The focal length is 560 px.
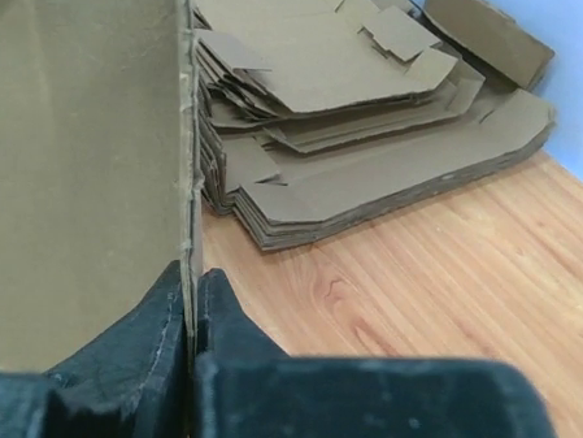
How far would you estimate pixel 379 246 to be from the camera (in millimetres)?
530

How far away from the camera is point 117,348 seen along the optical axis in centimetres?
8.7

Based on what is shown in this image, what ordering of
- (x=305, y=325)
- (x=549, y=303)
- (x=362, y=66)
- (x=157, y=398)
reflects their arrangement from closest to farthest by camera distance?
(x=157, y=398) < (x=305, y=325) < (x=549, y=303) < (x=362, y=66)

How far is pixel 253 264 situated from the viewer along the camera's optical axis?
486 millimetres

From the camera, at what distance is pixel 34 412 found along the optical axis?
3.3 centimetres

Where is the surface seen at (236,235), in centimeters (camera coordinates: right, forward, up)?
(-5.1, 50.1, -1.5)

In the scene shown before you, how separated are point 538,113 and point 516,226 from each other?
13.2 cm

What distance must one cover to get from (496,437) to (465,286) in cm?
51.1

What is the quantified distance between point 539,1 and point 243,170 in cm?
38.7

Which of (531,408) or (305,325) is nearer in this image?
(531,408)

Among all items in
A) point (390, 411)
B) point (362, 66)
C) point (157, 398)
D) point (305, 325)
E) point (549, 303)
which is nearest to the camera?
point (390, 411)

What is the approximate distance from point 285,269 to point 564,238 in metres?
0.29

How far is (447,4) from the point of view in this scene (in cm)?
69.0

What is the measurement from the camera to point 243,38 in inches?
23.80

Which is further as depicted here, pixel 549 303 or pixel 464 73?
pixel 464 73

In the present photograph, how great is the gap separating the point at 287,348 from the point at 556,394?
21.7 cm

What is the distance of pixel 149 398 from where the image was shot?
0.212 ft

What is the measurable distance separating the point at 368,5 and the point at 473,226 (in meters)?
0.30

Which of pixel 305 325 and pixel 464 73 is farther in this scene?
pixel 464 73

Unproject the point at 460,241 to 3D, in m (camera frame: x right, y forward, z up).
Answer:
(0.158, 0.555, -0.021)

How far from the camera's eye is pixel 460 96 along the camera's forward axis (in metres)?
0.62

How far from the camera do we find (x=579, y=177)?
25.97 inches

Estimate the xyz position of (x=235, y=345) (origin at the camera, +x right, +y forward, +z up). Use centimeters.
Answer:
(-0.9, 9.1, -2.0)
